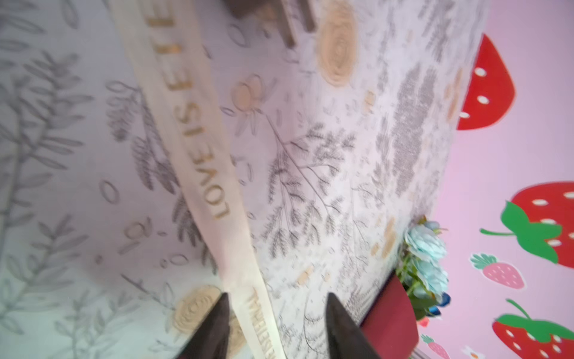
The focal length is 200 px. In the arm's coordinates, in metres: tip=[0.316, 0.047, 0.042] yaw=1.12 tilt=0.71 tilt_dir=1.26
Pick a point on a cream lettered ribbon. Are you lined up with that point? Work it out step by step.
Cream lettered ribbon: at (158, 26)
Where the gripper would land if it went straight down: (239, 263)
Error right in the image ≈ -0.021 m
Error up in the image ≈ 0.104 m
Image right, in the arm's axes = (cos(yaw), sin(yaw)) = (cos(1.12), sin(1.12)) = (0.436, 0.900)
Image up, in the arm's axes = (-sin(yaw), cos(yaw)) = (-0.900, 0.436)
Move = error right * image right + error up * image up = -0.021 * (0.436, 0.900) + 0.104 * (-0.900, 0.436) = (-0.103, 0.026) m
New position = tip + move = (0.316, 0.047) + (-0.103, 0.026) = (0.213, 0.073) m
Distance to move = sqrt((-0.103)^2 + 0.026^2) = 0.106 m
Lined up (within 0.02 m)? 0.106 >= 0.02, so no
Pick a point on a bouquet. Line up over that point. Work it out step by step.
Bouquet: at (423, 278)
Where the gripper would land if it went straight down: (239, 263)
Error right in the image ≈ 0.310 m
Error up in the image ≈ -0.173 m
Image right, in the arm's axes = (cos(yaw), sin(yaw)) = (cos(1.12), sin(1.12)) = (0.436, 0.900)
Image up, in the arm's axes = (-sin(yaw), cos(yaw)) = (-0.900, 0.436)
Move = error right * image right + error up * image up = 0.310 * (0.436, 0.900) + (-0.173) * (-0.900, 0.436) = (0.291, 0.204) m
New position = tip + move = (0.316, 0.047) + (0.291, 0.204) = (0.607, 0.251) m
Distance to move = sqrt(0.291^2 + 0.204^2) = 0.355 m
Lined up before moving (within 0.02 m)? 0.355 >= 0.02, so no
